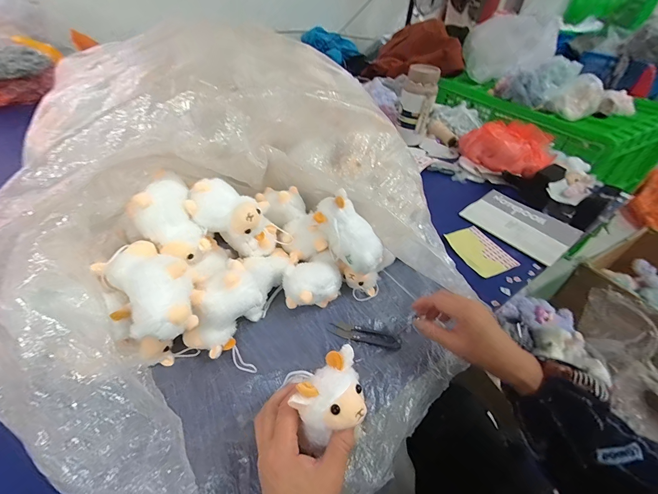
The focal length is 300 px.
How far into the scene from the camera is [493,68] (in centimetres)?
103.0

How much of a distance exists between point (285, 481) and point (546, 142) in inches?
36.80

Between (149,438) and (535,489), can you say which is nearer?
(149,438)

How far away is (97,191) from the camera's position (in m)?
0.326

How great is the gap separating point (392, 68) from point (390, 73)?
3.9 cm

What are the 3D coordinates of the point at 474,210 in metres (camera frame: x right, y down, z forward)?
(0.324, -0.081, 0.667)

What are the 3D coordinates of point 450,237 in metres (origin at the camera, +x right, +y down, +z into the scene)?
(0.243, -0.019, 0.597)

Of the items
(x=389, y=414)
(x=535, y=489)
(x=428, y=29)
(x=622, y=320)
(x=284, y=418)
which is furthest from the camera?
(x=428, y=29)

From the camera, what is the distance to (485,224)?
2.102ft

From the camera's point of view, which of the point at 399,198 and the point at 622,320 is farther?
the point at 622,320

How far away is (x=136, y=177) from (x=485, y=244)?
1.996 feet

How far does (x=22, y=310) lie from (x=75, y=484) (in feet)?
0.475

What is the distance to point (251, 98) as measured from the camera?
40.4 cm

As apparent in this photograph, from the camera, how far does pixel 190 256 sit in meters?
0.370

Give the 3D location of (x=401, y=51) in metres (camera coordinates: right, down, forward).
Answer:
(0.298, -0.803, 1.231)

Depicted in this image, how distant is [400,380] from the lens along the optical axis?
38.5cm

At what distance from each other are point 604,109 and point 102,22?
8.014 feet

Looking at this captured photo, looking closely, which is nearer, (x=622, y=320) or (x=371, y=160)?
(x=371, y=160)

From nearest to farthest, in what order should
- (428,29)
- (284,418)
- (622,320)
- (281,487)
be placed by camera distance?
(281,487) < (284,418) < (622,320) < (428,29)

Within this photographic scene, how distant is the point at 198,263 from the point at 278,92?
259 mm

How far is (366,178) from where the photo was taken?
1.636ft

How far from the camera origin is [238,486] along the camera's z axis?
294mm

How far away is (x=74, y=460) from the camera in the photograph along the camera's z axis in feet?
0.786
